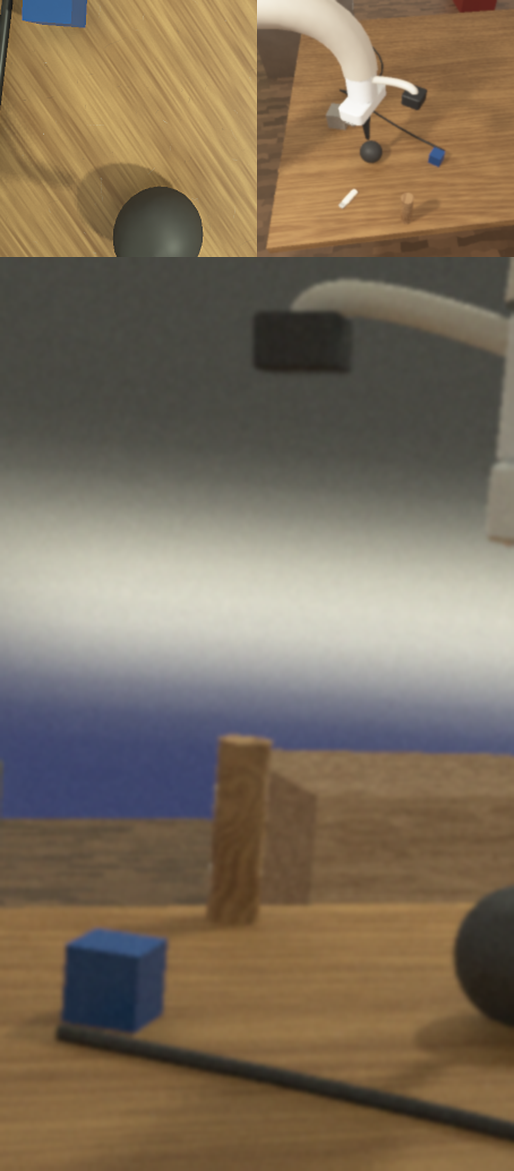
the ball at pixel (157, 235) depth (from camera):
211 mm
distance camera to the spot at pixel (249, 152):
246 mm
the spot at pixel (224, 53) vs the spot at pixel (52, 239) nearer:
The spot at pixel (224, 53)
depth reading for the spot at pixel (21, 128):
272 mm
